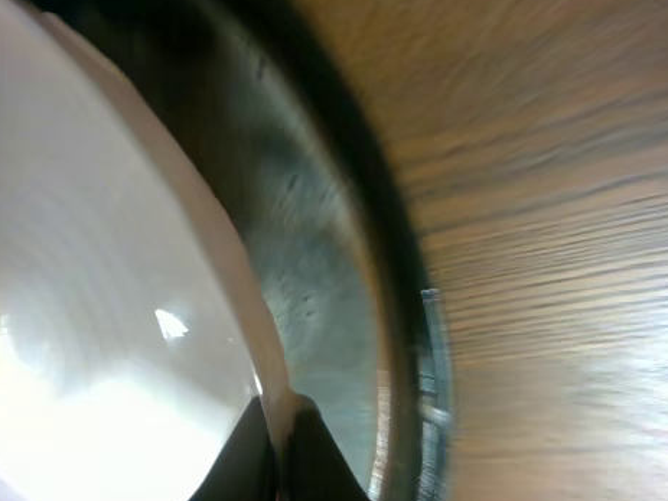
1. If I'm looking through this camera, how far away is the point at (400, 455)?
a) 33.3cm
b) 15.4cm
b)
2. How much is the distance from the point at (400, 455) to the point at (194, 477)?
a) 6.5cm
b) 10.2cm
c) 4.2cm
a)
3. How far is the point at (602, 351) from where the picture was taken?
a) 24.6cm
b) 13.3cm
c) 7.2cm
b)
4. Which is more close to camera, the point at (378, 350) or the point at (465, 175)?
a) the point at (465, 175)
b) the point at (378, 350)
a)
